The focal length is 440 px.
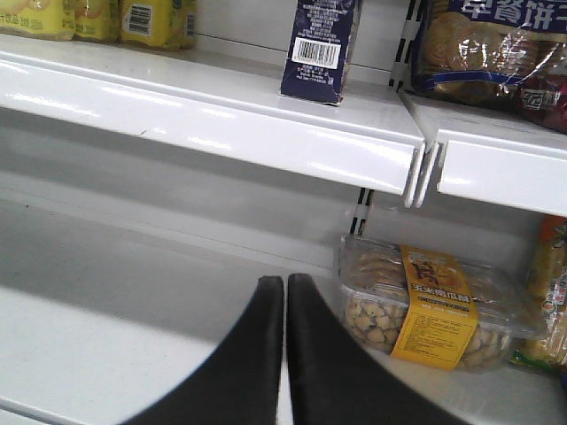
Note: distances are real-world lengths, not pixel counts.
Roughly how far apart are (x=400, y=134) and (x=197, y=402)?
0.21 metres

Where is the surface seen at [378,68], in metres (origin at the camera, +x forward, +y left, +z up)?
(0.564, -0.123, 0.166)

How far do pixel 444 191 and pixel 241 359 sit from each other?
0.596 feet

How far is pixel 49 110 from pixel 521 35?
421mm

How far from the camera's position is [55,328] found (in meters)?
0.49

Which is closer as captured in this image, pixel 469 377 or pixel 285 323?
pixel 285 323

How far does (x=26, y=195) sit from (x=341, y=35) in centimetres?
64.6

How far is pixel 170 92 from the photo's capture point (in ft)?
0.87

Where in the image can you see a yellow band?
(430, 305)

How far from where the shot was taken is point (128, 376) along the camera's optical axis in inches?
17.35

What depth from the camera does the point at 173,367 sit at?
1.513 feet

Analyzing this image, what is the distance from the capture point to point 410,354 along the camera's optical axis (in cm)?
50.8

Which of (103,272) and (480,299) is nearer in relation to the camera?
(480,299)

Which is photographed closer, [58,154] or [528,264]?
[528,264]

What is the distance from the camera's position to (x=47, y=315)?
506mm

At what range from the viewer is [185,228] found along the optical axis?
2.255 feet

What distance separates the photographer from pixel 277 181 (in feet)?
2.08

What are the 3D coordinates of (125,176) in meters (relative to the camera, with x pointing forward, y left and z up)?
(0.681, 0.242, 0.033)
